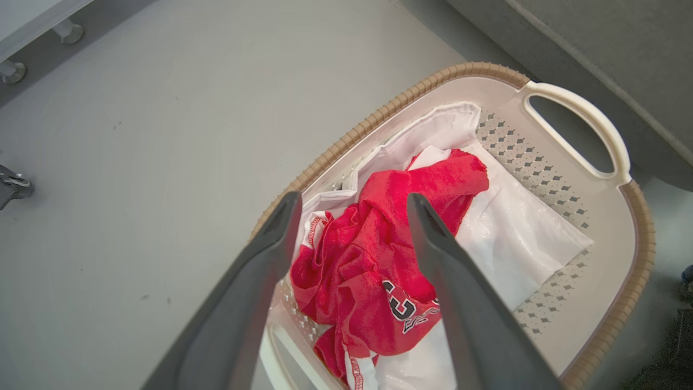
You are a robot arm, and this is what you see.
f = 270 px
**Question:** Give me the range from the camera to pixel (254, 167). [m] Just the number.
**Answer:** 0.35

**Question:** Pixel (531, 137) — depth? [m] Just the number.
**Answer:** 0.24

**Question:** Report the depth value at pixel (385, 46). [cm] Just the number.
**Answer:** 41

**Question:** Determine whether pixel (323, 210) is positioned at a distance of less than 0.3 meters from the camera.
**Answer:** yep

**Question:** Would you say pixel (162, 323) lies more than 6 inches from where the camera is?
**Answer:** yep

